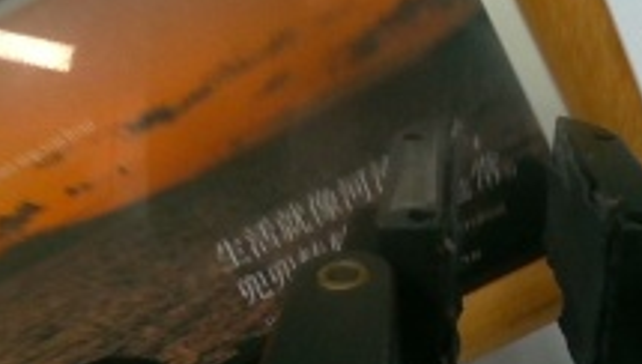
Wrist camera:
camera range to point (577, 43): 10.8 cm
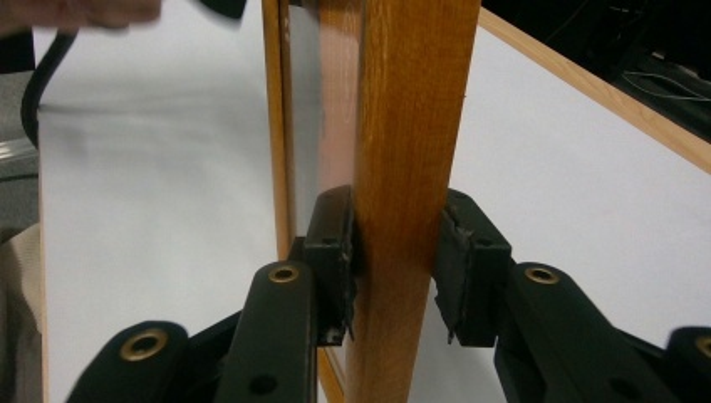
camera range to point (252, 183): 27.8 cm
